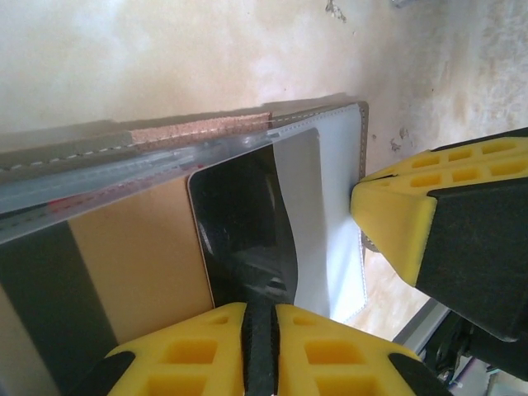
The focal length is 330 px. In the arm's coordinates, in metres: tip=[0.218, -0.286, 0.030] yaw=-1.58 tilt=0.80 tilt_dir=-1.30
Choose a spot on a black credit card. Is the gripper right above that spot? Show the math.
Black credit card: at (243, 231)
Spot straight below the gripper: (236, 304)
Offset right in the image ≈ 0.004 m
Offset up in the image ≈ 0.022 m
Image right, in the arm's axes = (cos(yaw), sin(yaw)) = (cos(-1.58), sin(-1.58)) = (-0.009, -1.000)
Image up, in the arm's axes = (-sin(yaw), cos(yaw)) = (1.000, -0.009)
Move = offset right · image right + offset up · image up = 0.004 · (-0.009, -1.000) + 0.022 · (1.000, -0.009) = (0.022, -0.004) m
Target = tip + move = (0.218, -0.286) + (0.022, -0.004) = (0.240, -0.290) m
Distance to move = √(0.022² + (-0.004)²) = 0.022 m
Lined up (within 0.02 m)? 0.022 ≥ 0.02, so no
